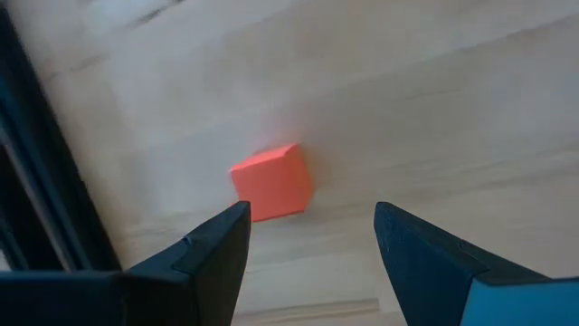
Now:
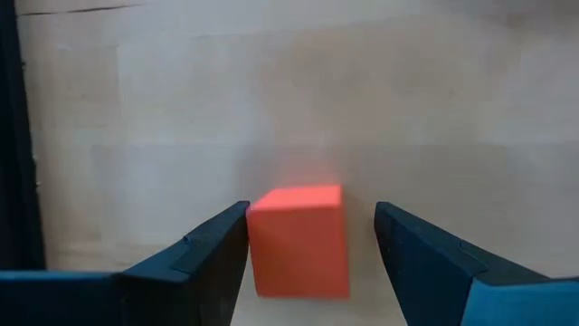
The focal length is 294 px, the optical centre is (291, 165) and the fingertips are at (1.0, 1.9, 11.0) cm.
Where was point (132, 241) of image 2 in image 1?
[166, 214]
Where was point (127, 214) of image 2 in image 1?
[155, 196]
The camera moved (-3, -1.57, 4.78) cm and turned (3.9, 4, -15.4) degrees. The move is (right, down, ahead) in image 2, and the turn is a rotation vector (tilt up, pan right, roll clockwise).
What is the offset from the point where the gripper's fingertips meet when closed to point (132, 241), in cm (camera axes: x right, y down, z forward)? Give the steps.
In image 1: (166, 214)
Lens distortion: small
Corrected for the turn = (166, 214) rotated by (-3.9, -4, 15.4) degrees = (128, 197)
Disparity in y = 197 - 241 = -44 px
Pixels from centre = 197 - 165 = 32 px
Depth = (focal length * move down - pixels from centre * move ahead) / disparity = (294 * (-1.57) - 32 * 4.78) / (-44) = (-461.58 - 152.96) / (-44) = -614.54 / (-44) = 14.0 cm
Right of the camera = (x - centre x) * depth / focal length = (132 - 291) * 14.0 / 294 = -7.6 cm
Down from the camera = (y - centre y) * depth / focal length = (241 - 165) * 14.0 / 294 = 3.6 cm
Offset = (right, down, depth) - fingertips = (-7.6, 3.6, 14.0) - (1.0, 1.9, 11.0) = (-8.6, 1.7, 3.0) cm
Between the fingers? no
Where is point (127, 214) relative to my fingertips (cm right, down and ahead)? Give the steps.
In image 1: (155, 196)
Lens distortion: small
Corrected for the turn = (155, 196) rotated by (-3.9, -4, 15.4) degrees = (122, 176)
Disparity in y = 176 - 214 = -38 px
Pixels from centre = 176 - 165 = 11 px
Depth = (focal length * move down - pixels from centre * move ahead) / disparity = (294 * (-1.57) - 11 * 4.78) / (-38) = (-461.58 - 52.58) / (-38) = -514.16 / (-38) = 13.5 cm
Right of the camera = (x - centre x) * depth / focal length = (127 - 291) * 13.5 / 294 = -7.5 cm
Down from the camera = (y - centre y) * depth / focal length = (214 - 165) * 13.5 / 294 = 2.2 cm
Offset = (right, down, depth) - fingertips = (-7.5, 2.2, 13.5) - (1.0, 1.9, 11.0) = (-8.5, 0.3, 2.5) cm
Between the fingers? no
